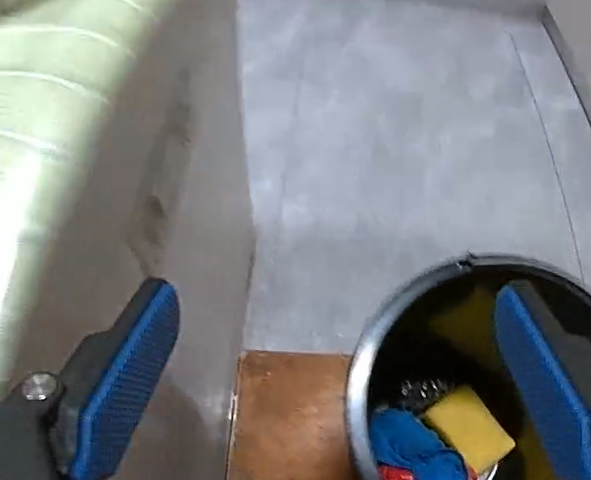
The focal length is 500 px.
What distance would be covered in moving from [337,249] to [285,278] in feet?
0.458

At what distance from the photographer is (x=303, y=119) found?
1.335m

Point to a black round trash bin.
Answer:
(371, 383)

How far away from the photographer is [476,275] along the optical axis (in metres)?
0.374

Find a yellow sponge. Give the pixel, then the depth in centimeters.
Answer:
(468, 433), 50.9 centimeters

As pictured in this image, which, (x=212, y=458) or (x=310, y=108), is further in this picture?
(x=310, y=108)

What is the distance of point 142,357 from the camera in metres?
0.099

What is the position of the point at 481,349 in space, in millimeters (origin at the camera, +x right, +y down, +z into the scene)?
(193, 122, 492)

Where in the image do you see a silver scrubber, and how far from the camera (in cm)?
[420, 391], 53.1 cm

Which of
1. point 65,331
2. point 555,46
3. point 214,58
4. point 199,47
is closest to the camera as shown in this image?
point 65,331

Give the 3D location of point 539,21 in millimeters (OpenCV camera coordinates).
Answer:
(969, -839, 1644)

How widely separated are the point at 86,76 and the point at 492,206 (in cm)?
117.5

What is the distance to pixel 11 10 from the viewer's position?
0.700ft

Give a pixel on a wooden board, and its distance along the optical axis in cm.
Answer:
(290,456), 51.3 cm

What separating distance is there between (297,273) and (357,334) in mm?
191

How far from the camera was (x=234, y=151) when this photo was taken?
0.722 metres

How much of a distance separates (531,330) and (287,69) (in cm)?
145.6

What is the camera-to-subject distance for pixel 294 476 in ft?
1.645

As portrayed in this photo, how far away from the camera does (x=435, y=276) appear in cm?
36.3

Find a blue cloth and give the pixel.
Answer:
(415,448)

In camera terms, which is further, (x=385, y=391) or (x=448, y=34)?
(x=448, y=34)

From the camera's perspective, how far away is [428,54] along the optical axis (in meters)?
1.499
